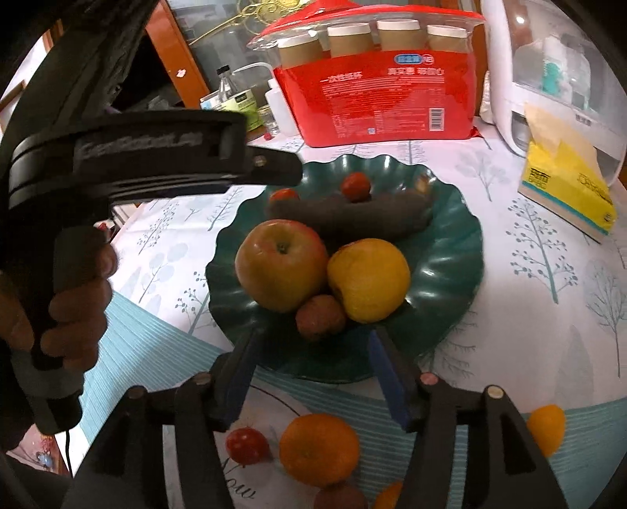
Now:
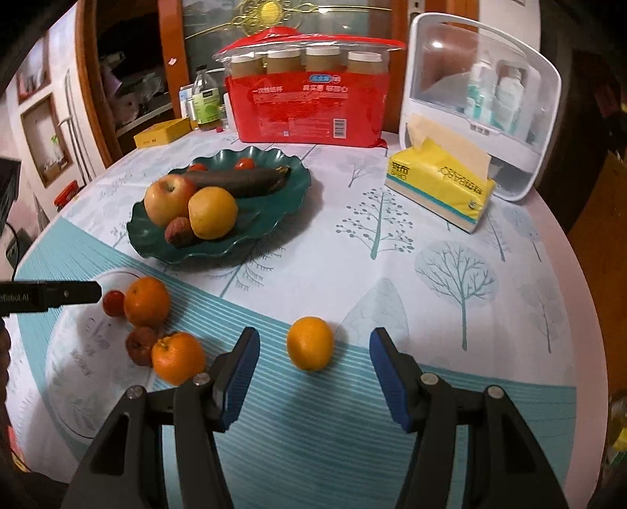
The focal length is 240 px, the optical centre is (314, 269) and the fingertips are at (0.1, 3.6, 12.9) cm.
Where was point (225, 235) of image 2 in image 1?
[396, 310]
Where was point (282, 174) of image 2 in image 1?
[426, 195]
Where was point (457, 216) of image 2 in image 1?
[594, 229]
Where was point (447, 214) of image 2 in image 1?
[585, 227]
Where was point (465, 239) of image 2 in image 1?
[600, 252]
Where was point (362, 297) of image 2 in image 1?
[562, 356]
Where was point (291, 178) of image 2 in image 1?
[436, 199]
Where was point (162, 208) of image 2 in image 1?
[278, 283]
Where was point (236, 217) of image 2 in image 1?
[408, 279]
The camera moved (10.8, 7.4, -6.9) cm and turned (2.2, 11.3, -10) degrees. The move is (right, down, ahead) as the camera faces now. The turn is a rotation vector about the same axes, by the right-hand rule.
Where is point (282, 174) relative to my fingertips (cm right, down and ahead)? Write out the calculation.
Match in image 1: (426, 195)
Lens distortion: too large to triangulate
Depth by eye ≈ 28.4 cm
Right of the camera ≈ -4.0 cm
Down from the camera ≈ -12.0 cm
Offset = (right, down, depth) - fingertips = (-4.0, -12.0, 28.4) - (0.1, 3.6, 12.9) = (-4.1, -15.6, 15.5) cm
If I closed now, would that point be between the fingertips? no
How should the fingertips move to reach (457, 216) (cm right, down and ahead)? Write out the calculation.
Match in image 1: (594, 229)
Lens distortion: too large to triangulate
Depth by eye ≈ 24.2 cm
Right of the camera ≈ 17.0 cm
Down from the camera ≈ -6.3 cm
Offset = (right, down, depth) - fingertips = (17.0, -6.3, 24.2) - (0.1, 3.6, 12.9) = (16.9, -9.9, 11.3) cm
If I closed now, would that point be between the fingertips? no
